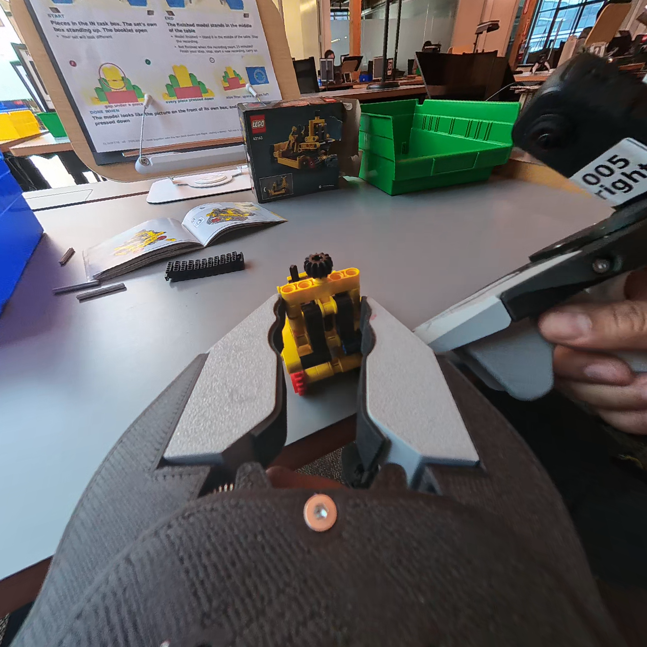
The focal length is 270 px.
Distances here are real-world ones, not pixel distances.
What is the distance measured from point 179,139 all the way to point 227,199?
100 mm

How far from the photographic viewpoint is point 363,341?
0.360 ft

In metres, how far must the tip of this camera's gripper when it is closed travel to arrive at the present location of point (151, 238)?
0.275

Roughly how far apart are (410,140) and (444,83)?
1.114ft

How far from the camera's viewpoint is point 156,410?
7.3cm

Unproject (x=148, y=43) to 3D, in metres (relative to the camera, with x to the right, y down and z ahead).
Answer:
(-0.239, -0.381, 0.370)

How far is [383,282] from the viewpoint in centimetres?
25.2

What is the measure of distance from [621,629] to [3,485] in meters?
0.325

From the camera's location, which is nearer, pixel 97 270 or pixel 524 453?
pixel 524 453

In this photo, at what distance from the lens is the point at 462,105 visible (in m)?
0.488

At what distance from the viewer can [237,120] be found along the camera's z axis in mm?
426

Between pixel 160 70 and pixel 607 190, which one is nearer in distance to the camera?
pixel 607 190

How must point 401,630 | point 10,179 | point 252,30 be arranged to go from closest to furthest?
1. point 401,630
2. point 10,179
3. point 252,30

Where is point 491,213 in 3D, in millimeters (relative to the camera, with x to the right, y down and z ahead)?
(221, -145, 357)

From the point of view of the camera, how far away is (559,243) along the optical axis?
0.159m

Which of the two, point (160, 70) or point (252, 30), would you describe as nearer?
point (160, 70)

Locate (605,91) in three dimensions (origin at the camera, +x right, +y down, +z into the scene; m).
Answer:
(0.135, -0.111, 0.130)

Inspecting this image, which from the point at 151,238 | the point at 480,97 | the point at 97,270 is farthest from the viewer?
the point at 480,97

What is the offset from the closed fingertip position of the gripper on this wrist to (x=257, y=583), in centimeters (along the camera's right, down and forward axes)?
(-1.0, 5.5, -11.0)

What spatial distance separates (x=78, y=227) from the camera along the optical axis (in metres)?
0.401

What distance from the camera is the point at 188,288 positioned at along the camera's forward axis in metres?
0.263

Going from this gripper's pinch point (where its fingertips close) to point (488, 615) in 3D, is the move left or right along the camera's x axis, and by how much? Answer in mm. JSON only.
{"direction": "right", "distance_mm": 24}

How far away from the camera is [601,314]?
12.0 cm

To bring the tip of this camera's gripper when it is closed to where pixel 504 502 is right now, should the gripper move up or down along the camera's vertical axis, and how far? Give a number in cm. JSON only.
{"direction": "down", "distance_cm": 5.1}

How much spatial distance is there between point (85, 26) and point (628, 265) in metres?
0.598

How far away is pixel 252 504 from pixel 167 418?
3.5cm

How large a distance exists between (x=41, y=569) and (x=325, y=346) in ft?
0.501
